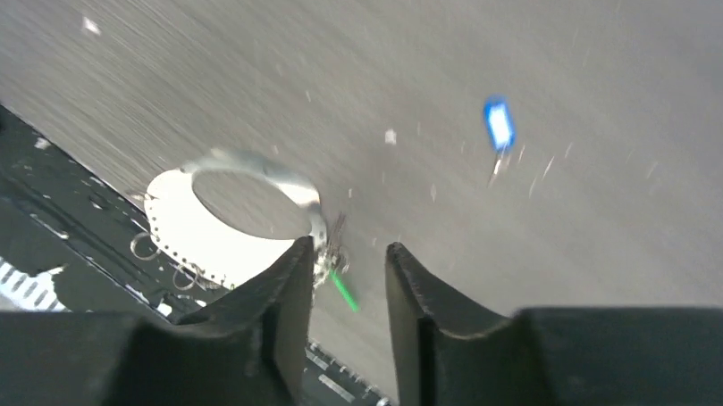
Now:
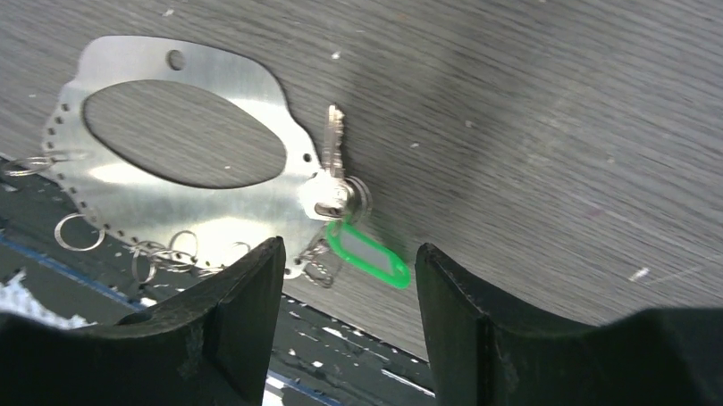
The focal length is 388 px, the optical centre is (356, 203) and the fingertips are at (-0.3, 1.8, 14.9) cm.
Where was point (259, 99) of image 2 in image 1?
[305, 199]
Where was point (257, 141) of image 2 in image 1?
[295, 219]
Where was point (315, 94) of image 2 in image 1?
[335, 204]
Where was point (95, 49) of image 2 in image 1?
[222, 150]
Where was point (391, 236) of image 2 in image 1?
[353, 285]
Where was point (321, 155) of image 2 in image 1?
[328, 234]
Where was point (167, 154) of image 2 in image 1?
[236, 213]
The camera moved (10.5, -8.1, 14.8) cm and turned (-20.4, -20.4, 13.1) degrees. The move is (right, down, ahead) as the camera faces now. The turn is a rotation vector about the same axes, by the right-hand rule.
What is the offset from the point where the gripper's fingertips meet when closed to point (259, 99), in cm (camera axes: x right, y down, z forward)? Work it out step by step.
Match in image 1: (305, 199)
Lens distortion: small
Without the rotation = (305, 199) rotated by (20.4, 20.4, -13.1) degrees = (430, 49)
Shift in x = 430 - 259 = 171 px
Pixels from centre = 430 - 356 = 74 px
Depth = (focal length * move right - pixels from centre * move ahead) / shift = (388 * 10.5 - 74 * 14.8) / 171 = (4074 - 1095.2) / 171 = 2978.8 / 171 = 17.4 cm
Right of the camera = (x - centre x) * depth / focal length = (259 - 356) * 17.4 / 388 = -4.3 cm
Down from the camera = (y - centre y) * depth / focal length = (99 - 203) * 17.4 / 388 = -4.7 cm
From the fingertips = (right, down, depth) - fingertips = (-4.3, -4.7, 17.4) - (-0.3, 1.8, 14.9) = (-4.0, -6.5, 2.5) cm
Between the fingers? no
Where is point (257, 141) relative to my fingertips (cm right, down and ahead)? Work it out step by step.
Match in image 1: (295, 219)
Lens distortion: small
Without the rotation = (295, 219) rotated by (20.4, 20.4, -13.1) degrees = (424, 74)
Shift in x = 424 - 257 = 167 px
Pixels from centre = 424 - 356 = 68 px
Depth = (focal length * move right - pixels from centre * move ahead) / shift = (388 * 10.5 - 68 * 14.8) / 167 = (4074 - 1006.4) / 167 = 3067.6 / 167 = 18.4 cm
Right of the camera = (x - centre x) * depth / focal length = (257 - 356) * 18.4 / 388 = -4.7 cm
Down from the camera = (y - centre y) * depth / focal length = (141 - 203) * 18.4 / 388 = -2.9 cm
From the fingertips = (right, down, depth) - fingertips = (-4.7, -2.9, 18.4) - (-0.3, 1.8, 14.9) = (-4.4, -4.7, 3.5) cm
Between the fingers? no
